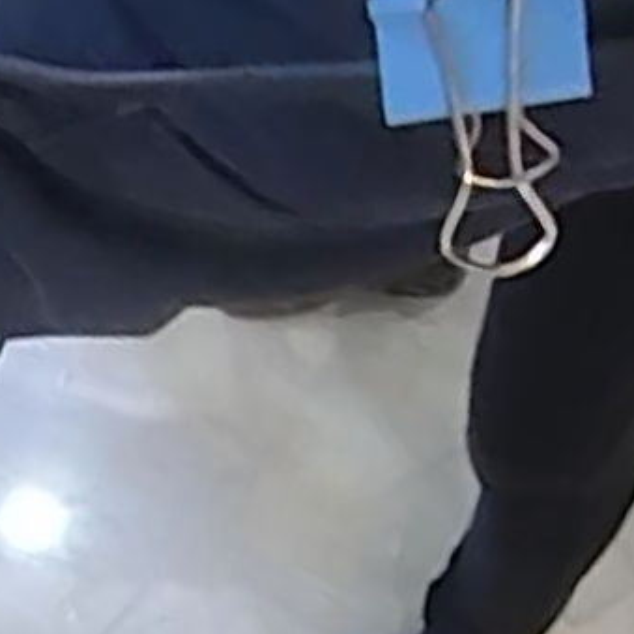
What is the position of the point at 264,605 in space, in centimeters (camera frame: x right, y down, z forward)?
(-4.6, 25.1, 116.0)

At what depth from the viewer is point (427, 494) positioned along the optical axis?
1.192m

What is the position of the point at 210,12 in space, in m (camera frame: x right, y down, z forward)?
(-0.016, -0.047, 0.210)

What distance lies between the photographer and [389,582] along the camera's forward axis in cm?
117.1

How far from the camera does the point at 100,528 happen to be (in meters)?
1.175

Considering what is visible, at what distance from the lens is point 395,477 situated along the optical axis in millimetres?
1199

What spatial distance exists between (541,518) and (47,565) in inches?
18.46

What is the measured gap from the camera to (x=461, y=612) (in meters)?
0.997

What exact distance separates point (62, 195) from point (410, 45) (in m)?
0.137

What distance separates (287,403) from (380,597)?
0.626ft

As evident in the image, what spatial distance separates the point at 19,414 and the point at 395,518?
344 millimetres

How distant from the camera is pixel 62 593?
3.814 ft

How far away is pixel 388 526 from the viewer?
3.894ft

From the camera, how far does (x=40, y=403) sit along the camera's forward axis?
46.74 inches

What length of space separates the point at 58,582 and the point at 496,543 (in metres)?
0.418

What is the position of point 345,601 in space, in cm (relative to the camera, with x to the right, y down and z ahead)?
(2.4, 24.9, 116.3)

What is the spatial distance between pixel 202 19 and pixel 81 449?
100.5cm

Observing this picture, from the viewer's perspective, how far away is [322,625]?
115.6 cm
